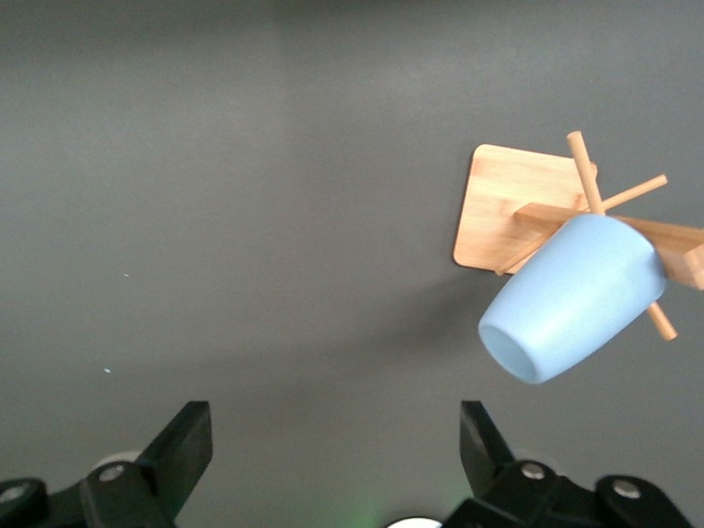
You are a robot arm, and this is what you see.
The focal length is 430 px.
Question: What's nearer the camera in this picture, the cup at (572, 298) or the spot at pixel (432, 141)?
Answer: the cup at (572, 298)

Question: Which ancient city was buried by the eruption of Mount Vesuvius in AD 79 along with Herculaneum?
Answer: Pompeii was buried by that eruption.

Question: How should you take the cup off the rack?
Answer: Grip it gently and slide it off the peg

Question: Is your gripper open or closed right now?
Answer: Your gripper is open.

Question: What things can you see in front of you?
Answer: A light blue cup and a wooden mug rack

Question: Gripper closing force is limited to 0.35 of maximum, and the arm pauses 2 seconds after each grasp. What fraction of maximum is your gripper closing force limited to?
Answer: Your gripper closing force is limited to 0.35 of maximum.

